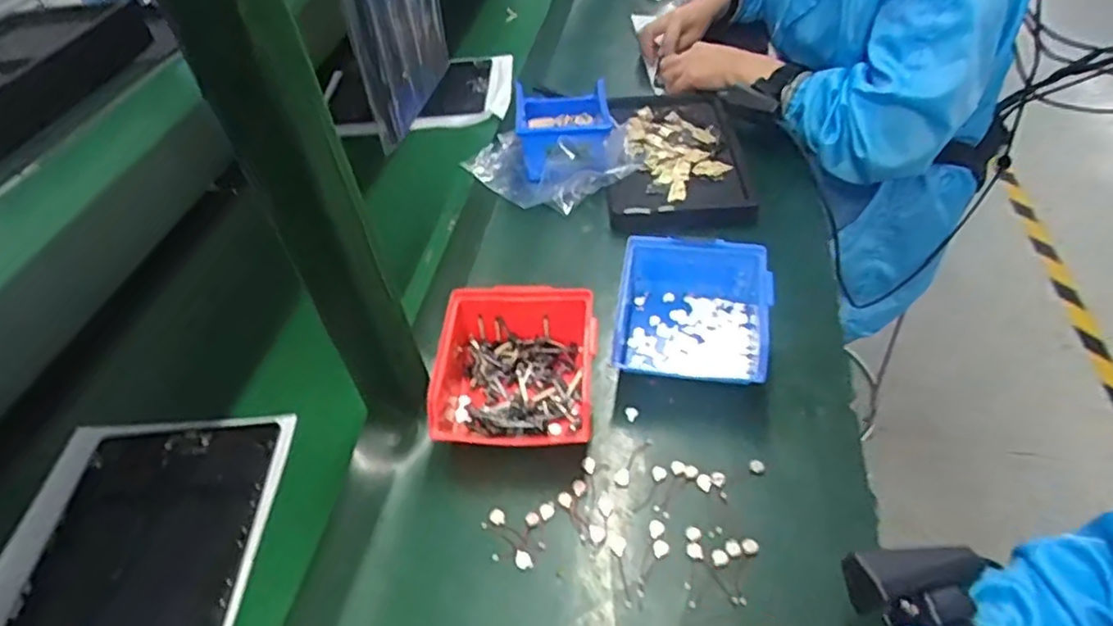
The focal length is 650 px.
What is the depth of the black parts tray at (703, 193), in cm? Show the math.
Opposite edges: (606, 199), (756, 199)
Physical size ≈ 17.8 cm
Apparent size = 756 − 606 = 150 px
Depth = focal length × physical size / apparent size = 650 × 17.8 / 150 = 77.1 cm
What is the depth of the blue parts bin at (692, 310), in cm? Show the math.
Opposite edges: (617, 305), (773, 305)
Physical size ≈ 13.5 cm
Apparent size = 773 − 617 = 156 px
Depth = focal length × physical size / apparent size = 650 × 13.5 / 156 = 56.2 cm
